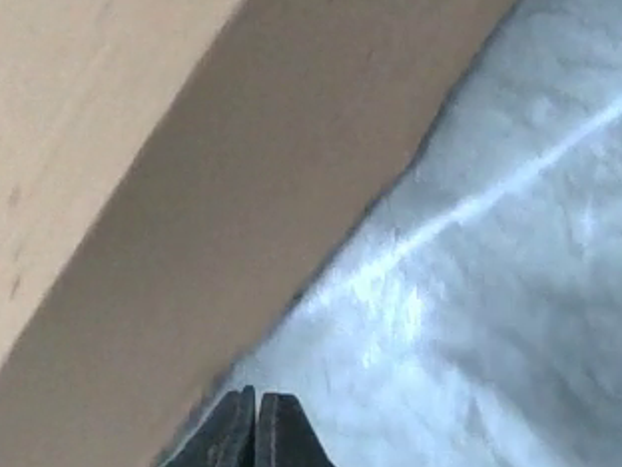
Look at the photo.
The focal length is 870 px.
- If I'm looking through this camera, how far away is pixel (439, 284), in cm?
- Approximately 17.4 cm.
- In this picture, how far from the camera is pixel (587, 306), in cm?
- 16.0 cm or so.
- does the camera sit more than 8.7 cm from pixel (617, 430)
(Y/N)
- Y
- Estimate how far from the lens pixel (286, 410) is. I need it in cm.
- Maybe 12.7 cm.
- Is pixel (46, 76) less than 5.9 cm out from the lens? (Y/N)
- N
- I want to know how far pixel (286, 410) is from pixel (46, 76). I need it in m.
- My estimate is 0.063 m.
